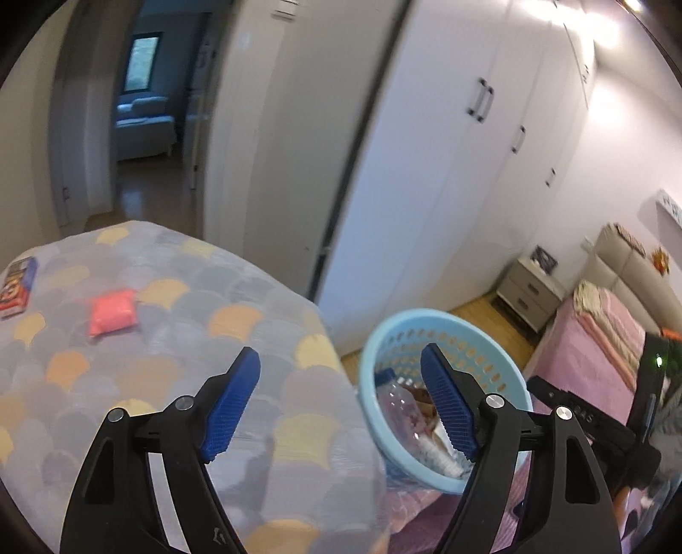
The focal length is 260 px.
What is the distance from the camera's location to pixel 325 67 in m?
0.492

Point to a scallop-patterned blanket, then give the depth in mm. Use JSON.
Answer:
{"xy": [171, 341], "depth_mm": 201}

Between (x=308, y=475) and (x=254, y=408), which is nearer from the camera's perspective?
(x=308, y=475)

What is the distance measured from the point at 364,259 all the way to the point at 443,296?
2.650ft

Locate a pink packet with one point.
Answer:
(112, 311)

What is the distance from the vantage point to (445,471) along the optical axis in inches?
10.43

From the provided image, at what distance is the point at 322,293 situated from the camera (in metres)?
0.689

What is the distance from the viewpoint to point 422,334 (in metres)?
0.379

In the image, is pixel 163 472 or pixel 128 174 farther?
pixel 128 174

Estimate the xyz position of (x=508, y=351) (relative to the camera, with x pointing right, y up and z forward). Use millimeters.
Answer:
(1138, -475, 1485)

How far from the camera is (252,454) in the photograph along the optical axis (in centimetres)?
15.5

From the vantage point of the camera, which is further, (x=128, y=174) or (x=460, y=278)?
(x=128, y=174)

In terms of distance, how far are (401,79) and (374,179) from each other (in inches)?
8.89

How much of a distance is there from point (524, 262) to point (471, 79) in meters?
1.662

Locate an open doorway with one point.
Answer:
[141,107]

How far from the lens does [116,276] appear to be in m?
0.223

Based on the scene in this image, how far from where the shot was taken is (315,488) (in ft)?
0.485

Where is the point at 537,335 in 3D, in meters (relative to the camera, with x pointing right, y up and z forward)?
(1.542, -0.421, 1.615)

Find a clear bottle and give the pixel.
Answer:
(397, 401)

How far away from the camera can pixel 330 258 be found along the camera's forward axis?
625 mm

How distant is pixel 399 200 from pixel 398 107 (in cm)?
24.6
